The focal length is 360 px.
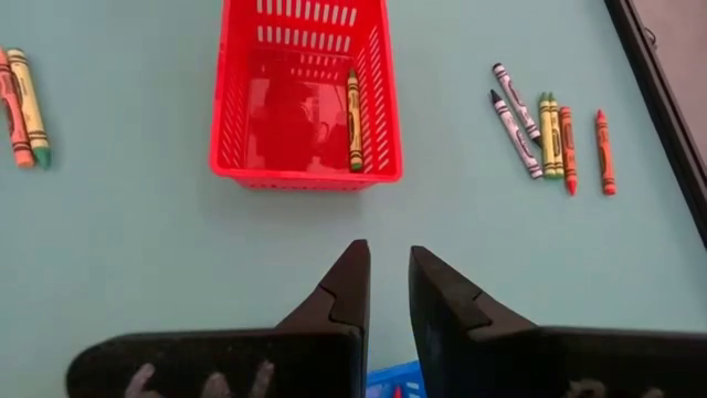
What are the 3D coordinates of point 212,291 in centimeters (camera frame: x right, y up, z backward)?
(-9.3, -5.8, -22.6)

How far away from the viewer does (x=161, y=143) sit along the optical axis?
25.0cm

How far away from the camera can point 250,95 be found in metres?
0.28

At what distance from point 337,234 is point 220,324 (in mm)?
95

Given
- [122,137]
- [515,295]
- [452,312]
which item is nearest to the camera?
[452,312]

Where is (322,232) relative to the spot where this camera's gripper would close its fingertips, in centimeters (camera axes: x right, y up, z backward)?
(-3.6, -0.5, -14.6)

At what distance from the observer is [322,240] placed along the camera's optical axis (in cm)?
25.3

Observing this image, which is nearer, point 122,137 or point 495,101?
point 122,137

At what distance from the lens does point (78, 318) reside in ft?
0.67

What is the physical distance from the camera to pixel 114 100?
0.828ft

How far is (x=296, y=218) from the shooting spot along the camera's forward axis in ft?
0.83

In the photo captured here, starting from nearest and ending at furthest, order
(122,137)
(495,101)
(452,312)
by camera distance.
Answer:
(452,312) → (122,137) → (495,101)

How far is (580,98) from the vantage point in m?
0.36

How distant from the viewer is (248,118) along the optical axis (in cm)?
26.9

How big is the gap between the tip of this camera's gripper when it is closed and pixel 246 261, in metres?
0.15

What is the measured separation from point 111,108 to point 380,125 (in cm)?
19.1

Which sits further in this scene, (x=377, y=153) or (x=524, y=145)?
(x=524, y=145)

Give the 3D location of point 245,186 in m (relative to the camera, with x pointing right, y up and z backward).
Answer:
(-0.077, 0.010, -0.245)

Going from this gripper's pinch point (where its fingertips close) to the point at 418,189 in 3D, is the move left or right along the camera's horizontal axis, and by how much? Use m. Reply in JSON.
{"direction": "right", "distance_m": 0.037}

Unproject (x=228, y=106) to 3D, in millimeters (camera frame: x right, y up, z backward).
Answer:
(-82, 59, -225)

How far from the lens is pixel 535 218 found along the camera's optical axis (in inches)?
11.74

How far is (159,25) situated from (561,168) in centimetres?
35.9

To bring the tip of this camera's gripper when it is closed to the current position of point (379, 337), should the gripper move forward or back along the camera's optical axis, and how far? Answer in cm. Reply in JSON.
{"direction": "forward", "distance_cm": 12.9}

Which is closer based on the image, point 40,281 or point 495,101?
point 40,281

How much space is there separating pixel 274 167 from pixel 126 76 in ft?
0.42

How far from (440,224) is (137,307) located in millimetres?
212
